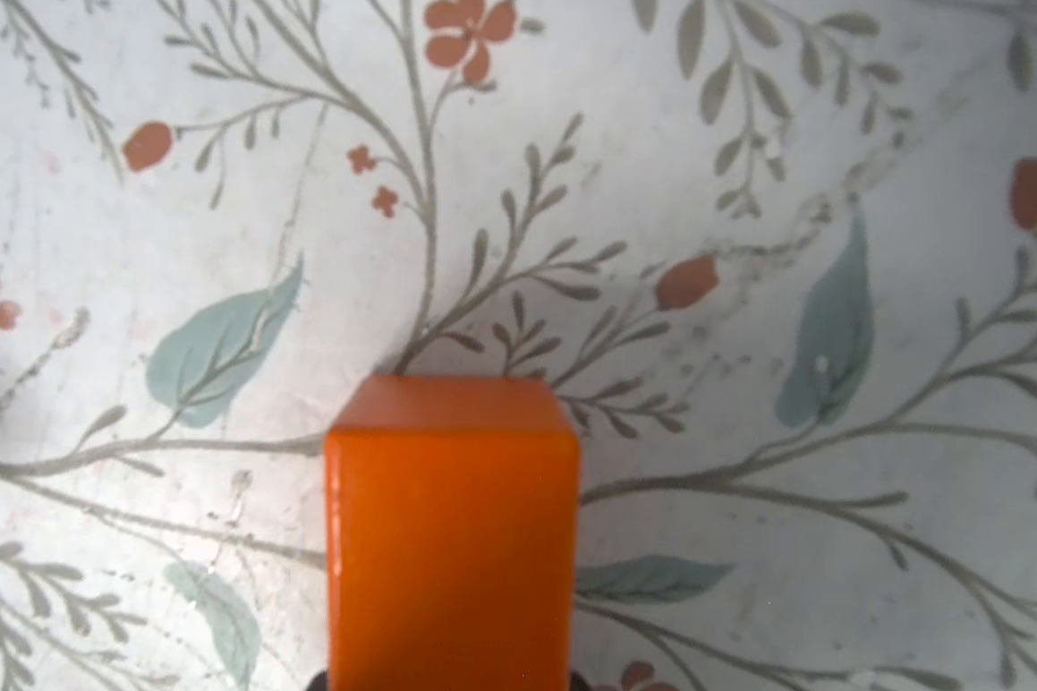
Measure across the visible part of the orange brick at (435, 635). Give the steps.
Physical size ≈ 2.9 cm
Endpoints: (329, 632), (570, 640)
Size in the image = √((570 - 329)² + (640 - 632)²) = 241 px
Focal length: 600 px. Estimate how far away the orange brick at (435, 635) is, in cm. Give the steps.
Distance from the camera = focal length · physical size / size in the image = 600 · 2.9 / 241 = 7.2 cm
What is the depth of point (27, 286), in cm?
9.8
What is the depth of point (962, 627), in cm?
10.1
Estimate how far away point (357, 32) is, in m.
0.089
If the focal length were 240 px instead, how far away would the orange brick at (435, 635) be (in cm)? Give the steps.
Distance from the camera = focal length · physical size / size in the image = 240 · 2.9 / 241 = 2.9 cm
